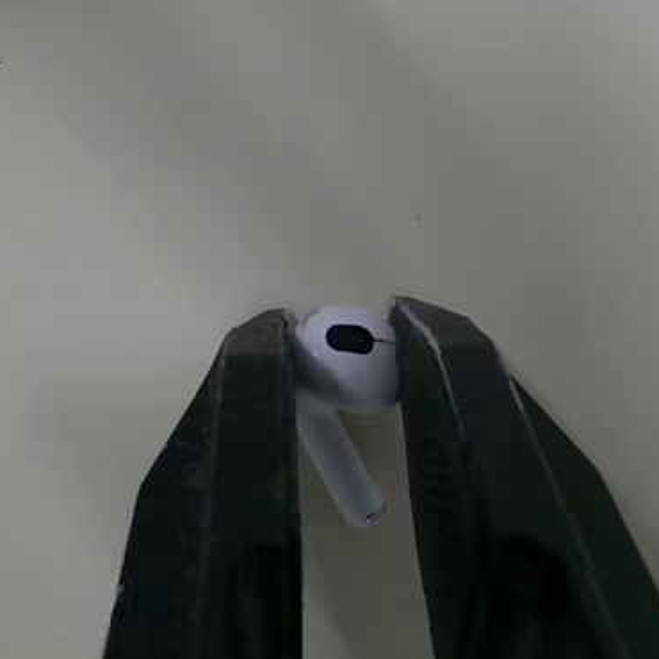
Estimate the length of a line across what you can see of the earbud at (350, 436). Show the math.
Physical span ≈ 3.1 cm
Endpoints: (339, 307), (358, 525)
Span in the image = √((358 - 339)² + (525 - 307)²) = 219 px
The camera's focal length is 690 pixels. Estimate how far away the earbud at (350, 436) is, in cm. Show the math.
Distance = focal length × physical span / span in the image = 690 × 3.1 / 219 = 9.8 cm
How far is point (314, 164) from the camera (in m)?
0.12
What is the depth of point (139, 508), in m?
0.07
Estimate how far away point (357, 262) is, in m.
0.12
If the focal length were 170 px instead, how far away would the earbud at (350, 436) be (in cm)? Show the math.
Distance = focal length × physical span / span in the image = 170 × 3.1 / 219 = 2.4 cm
